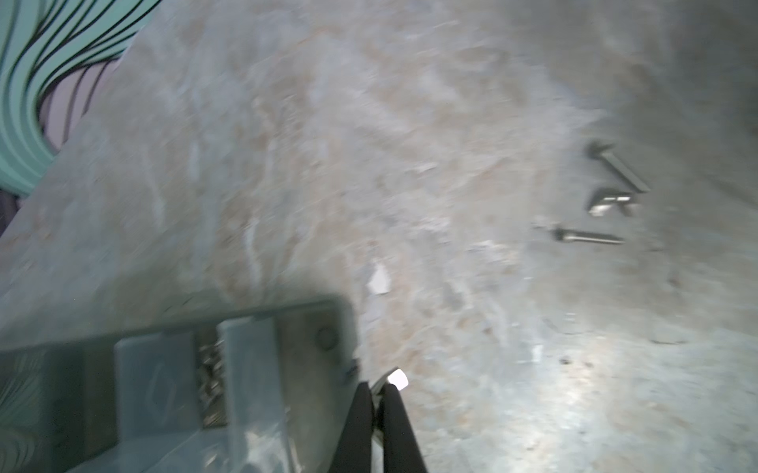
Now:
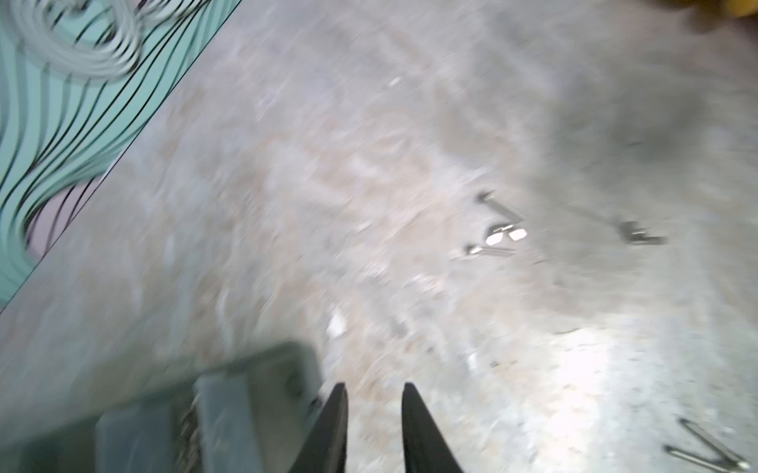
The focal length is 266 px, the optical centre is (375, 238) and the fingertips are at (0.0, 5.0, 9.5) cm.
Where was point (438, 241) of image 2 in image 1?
[521, 201]
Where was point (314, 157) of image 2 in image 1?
[374, 65]
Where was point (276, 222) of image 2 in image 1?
[318, 145]
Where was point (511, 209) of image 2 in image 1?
[632, 174]
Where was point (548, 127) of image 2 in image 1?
[718, 60]
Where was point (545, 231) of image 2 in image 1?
[673, 211]
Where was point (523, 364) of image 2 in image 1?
[602, 368]
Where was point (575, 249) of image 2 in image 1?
[710, 242]
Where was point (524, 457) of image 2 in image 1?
[578, 468]
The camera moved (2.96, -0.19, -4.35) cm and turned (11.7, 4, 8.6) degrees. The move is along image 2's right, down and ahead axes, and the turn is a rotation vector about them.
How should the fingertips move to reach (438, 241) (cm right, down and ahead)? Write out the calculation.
Same point in image 1: (521, 201)
Lens distortion: small
Corrected for the turn = (521, 201) rotated by (-11.7, -4, -8.6) degrees = (493, 237)
Shift in x = 493 − 438 = 55 px
Pixels from centre = 493 − 375 = 118 px
Depth = (focal length × move right − pixels from centre × move ahead) ÷ shift = (266 × 2.96 − 118 × (-4.35)) ÷ 55 = (787.36 − (-513.3)) ÷ 55 = 1300.66 ÷ 55 = 23.6 cm
Right of the camera = (x − centre x) × depth ÷ focal length = (438 − 375) × 23.6 ÷ 266 = 5.6 cm
Down from the camera = (y − centre y) × depth ÷ focal length = (241 − 238) × 23.6 ÷ 266 = 0.3 cm
From the fingertips = (right, down, depth) − fingertips = (5.6, 0.3, 23.6) − (0.0, 5.0, 9.5) = (5.6, -4.7, 14.1) cm
Would closing now pinch that exact spot? no
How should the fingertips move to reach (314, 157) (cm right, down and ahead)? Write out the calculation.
Same point in image 1: (374, 65)
Lens distortion: small
Corrected for the turn = (374, 65) rotated by (-11.7, -4, -8.6) degrees = (337, 136)
Shift in x = 337 − 314 = 23 px
Pixels from centre = 337 − 375 = -38 px
Depth = (focal length × move right − pixels from centre × move ahead) ÷ shift = (266 × 2.96 − (-38) × (-4.35)) ÷ 23 = (787.36 − 165.3) ÷ 23 = 622.06 ÷ 23 = 27.0 cm
Right of the camera ≈ -6.2 cm
Down from the camera ≈ -7.7 cm
From the fingertips = (right, down, depth) − fingertips = (-6.2, -7.7, 27.0) − (0.0, 5.0, 9.5) = (-6.2, -12.7, 17.5) cm
Would closing now pinch that exact spot? no
